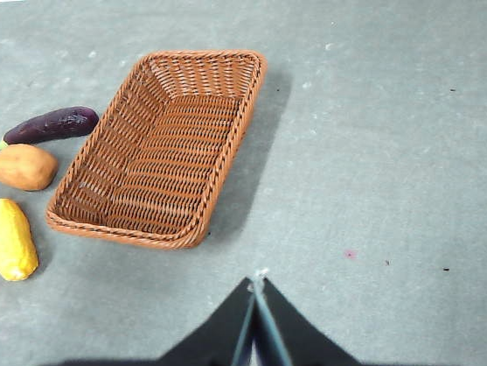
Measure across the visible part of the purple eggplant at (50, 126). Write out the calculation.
True size ≈ 3.9 cm
Opposite edges: (48, 112), (53, 140)
Apparent size = sqrt((53 - 48)^2 + (140 - 112)^2) = 28 px
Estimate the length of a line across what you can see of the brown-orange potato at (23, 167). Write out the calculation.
True size ≈ 6.0 cm
Opposite edges: (17, 189), (31, 145)
Apparent size = sqrt((31 - 17)^2 + (189 - 145)^2) = 46 px
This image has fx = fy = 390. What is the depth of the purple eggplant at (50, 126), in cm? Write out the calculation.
Distance from the camera = focal length * true size / apparent size = 390 * 3.9 / 28 = 54.3 cm
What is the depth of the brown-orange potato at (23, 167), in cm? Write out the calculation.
Distance from the camera = focal length * true size / apparent size = 390 * 6.0 / 46 = 50.9 cm
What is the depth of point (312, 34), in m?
0.604
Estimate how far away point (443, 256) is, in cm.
38.2
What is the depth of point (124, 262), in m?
0.448
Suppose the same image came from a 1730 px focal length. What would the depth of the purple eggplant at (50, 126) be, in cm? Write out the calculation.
Distance from the camera = focal length * true size / apparent size = 1730 * 3.9 / 28 = 241.0 cm
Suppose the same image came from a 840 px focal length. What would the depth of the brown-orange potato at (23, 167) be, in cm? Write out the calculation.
Distance from the camera = focal length * true size / apparent size = 840 * 6.0 / 46 = 109.6 cm
